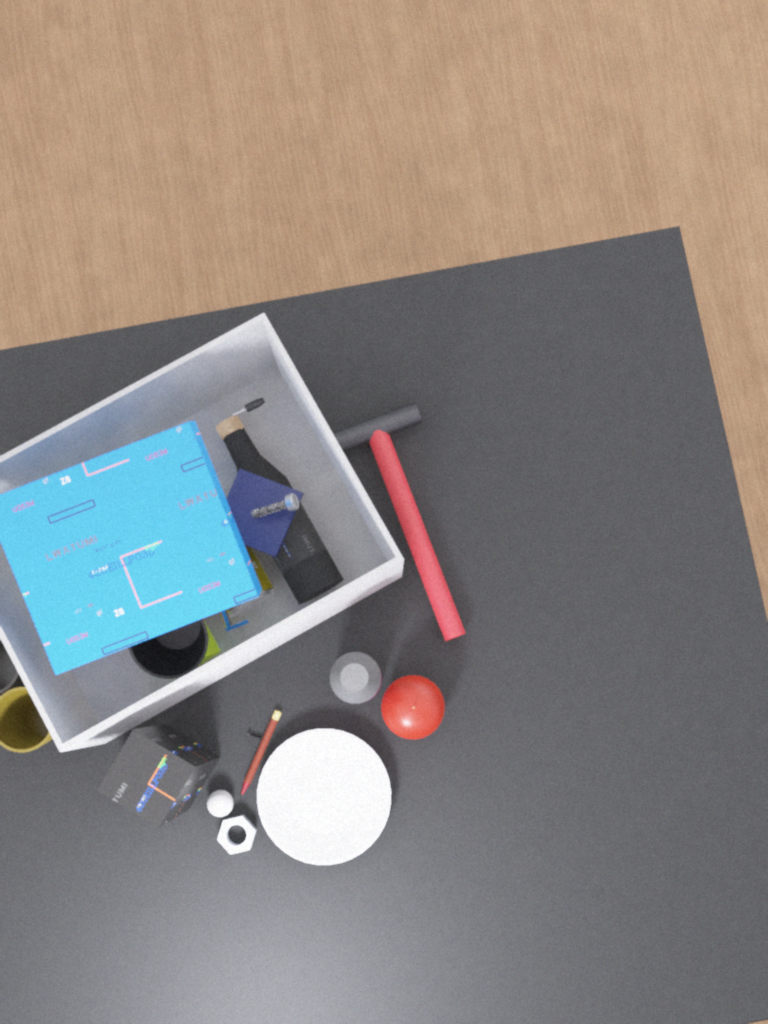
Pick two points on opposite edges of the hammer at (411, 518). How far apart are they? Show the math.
Real span ≈ 27.7 cm
Opposite edges: (374, 417), (456, 636)
Span in the image = √((456 - 374)² + (636 - 417)²) = 234 px
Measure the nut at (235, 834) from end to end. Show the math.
Real span ≈ 4.5 cm
Opposite edges: (218, 839), (256, 829)
Span in the image = √((256 - 218)² + (839 - 829)²) = 39 px
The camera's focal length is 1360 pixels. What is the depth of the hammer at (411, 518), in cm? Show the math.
Distance = focal length · real span / span in the image = 1360 · 27.7 / 234 = 161.0 cm
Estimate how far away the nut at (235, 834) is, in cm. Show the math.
Distance = focal length · real span / span in the image = 1360 · 4.5 / 39 = 156.9 cm
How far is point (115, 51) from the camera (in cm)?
264.3
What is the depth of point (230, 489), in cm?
156.7
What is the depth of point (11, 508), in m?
1.393
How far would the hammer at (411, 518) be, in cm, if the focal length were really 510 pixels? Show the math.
Distance = focal length · real span / span in the image = 510 · 27.7 / 234 = 60.4 cm
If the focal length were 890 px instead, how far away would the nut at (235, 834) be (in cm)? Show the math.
Distance = focal length · real span / span in the image = 890 · 4.5 / 39 = 102.7 cm
